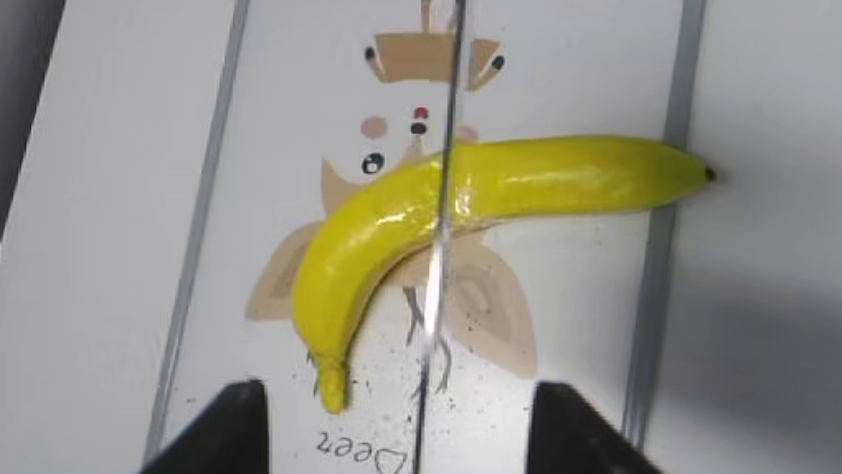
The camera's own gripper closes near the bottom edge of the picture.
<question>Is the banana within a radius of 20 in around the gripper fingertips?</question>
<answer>Yep.</answer>
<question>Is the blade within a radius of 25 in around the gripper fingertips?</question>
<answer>Yep.</answer>
